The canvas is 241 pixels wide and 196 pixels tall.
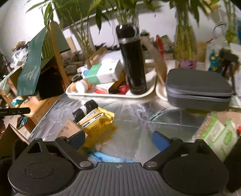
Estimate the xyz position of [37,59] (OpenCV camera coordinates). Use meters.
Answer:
(-0.582, -0.322, 0.603)

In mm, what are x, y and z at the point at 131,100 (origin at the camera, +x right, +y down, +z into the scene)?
(43, -15, 389)

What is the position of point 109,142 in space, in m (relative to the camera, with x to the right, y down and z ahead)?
(-0.027, 0.102, 0.293)

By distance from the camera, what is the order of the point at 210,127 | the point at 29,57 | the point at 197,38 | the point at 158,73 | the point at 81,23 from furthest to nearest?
the point at 29,57 > the point at 197,38 > the point at 81,23 > the point at 158,73 > the point at 210,127

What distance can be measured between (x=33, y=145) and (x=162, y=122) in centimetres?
29.5

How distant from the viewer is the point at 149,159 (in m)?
0.23

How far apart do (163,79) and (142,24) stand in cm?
73.4

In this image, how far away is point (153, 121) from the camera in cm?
30.6

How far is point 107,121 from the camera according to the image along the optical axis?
30.9 cm

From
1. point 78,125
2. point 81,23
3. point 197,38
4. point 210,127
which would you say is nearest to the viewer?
point 210,127

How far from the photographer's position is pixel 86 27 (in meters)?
0.45

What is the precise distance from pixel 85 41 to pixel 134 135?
20.00 inches

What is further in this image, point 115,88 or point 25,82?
point 25,82

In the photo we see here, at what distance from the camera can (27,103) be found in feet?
2.32

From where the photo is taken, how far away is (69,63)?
1.08 metres

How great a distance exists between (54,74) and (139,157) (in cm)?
79.1

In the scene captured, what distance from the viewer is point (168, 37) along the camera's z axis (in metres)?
0.62

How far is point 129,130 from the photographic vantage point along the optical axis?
305 millimetres

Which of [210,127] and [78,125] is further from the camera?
[78,125]

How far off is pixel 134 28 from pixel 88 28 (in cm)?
34.9

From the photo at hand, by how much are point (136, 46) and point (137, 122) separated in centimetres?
21.7

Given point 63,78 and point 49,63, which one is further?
point 63,78

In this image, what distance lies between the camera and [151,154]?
0.786 ft
